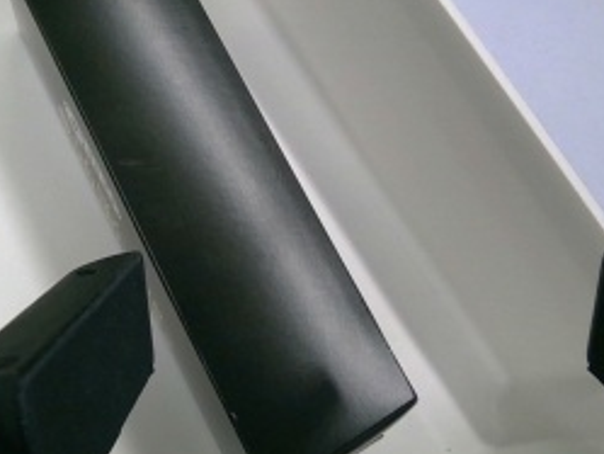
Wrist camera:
(1) Is the spot at [180, 219] nearer than 0.2m to the camera or not?
A) No
B) Yes
Solution: B
(2) Does the spot at [200, 54] fall at a range of less than 0.2m from the camera?
A) Yes
B) No
Solution: A
(3) Give me the depth of the spot at [88, 193].
A) 0.893m
B) 0.195m
C) 0.091m
D) 0.417m
Solution: B
